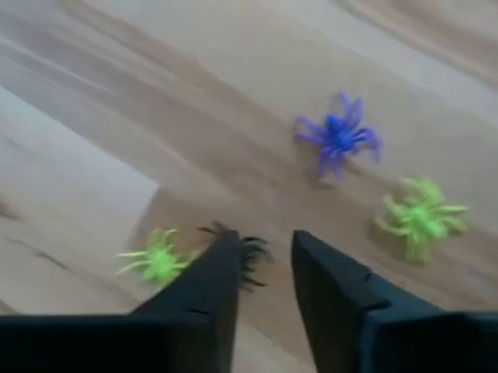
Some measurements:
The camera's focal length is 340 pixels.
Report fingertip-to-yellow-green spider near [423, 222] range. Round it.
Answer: 7 centimeters.
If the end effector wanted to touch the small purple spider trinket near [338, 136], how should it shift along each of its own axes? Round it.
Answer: Right 3 centimeters, up 3 centimeters, forward 4 centimeters.
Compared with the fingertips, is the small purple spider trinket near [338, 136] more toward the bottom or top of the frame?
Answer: Top.
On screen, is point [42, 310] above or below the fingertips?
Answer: Below.
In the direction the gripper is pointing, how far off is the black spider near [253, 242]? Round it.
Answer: 3 centimeters.
